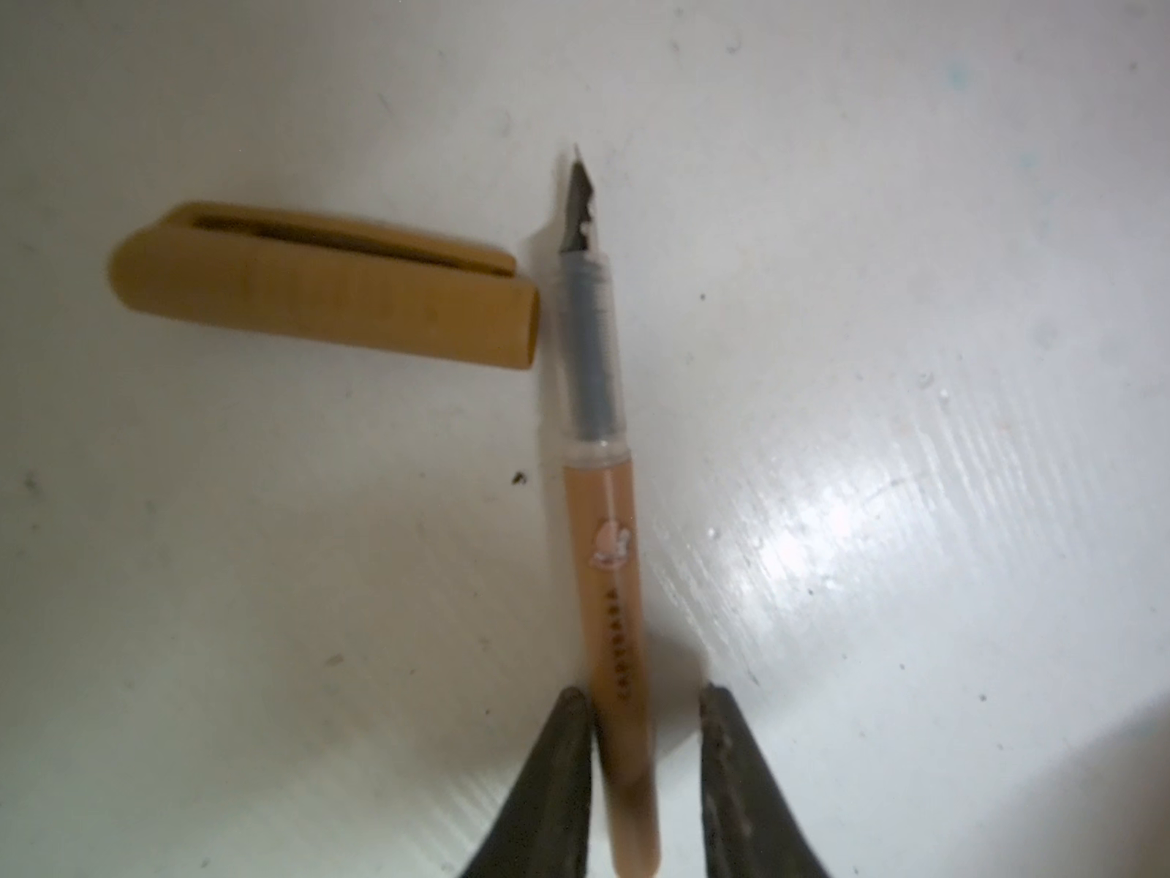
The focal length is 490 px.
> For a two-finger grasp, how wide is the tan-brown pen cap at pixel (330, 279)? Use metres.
around 0.019 metres
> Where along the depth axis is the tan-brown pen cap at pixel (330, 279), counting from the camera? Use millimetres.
around 72 millimetres
